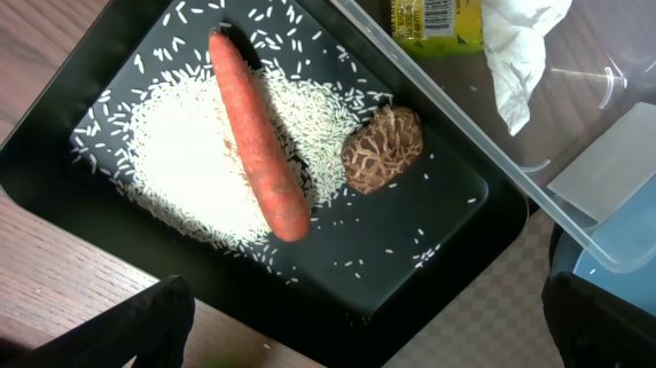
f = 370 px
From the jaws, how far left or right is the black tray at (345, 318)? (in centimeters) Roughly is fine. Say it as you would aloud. Left by two centimetres
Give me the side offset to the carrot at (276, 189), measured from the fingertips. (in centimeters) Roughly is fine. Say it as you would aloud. Left by six centimetres
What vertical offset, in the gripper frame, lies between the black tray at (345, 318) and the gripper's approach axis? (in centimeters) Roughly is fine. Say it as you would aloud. Down by eighteen centimetres
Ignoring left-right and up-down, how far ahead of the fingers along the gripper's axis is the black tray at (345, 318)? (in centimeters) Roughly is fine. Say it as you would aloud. Fifteen centimetres
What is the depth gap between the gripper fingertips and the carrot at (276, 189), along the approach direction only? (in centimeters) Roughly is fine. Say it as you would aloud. Thirteen centimetres
